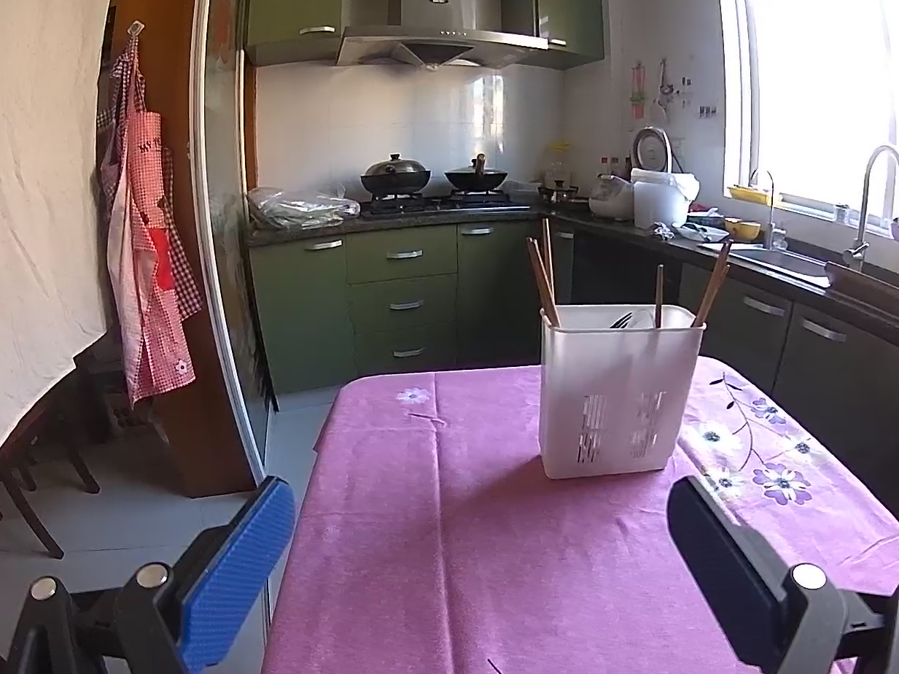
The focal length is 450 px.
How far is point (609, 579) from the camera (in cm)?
30.7
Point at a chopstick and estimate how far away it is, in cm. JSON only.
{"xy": [721, 262], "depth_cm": 33.1}
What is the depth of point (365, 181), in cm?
185.9
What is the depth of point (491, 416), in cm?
53.2
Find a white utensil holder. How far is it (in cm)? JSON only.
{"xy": [615, 390], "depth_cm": 38.0}
